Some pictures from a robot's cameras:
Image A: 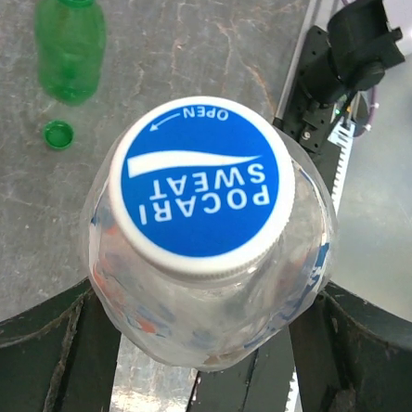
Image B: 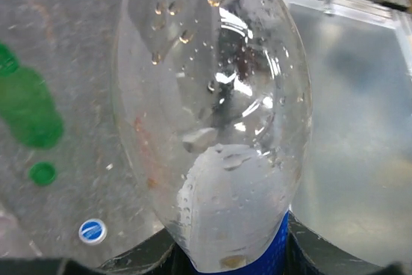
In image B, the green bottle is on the left.
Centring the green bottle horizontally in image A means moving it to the right.
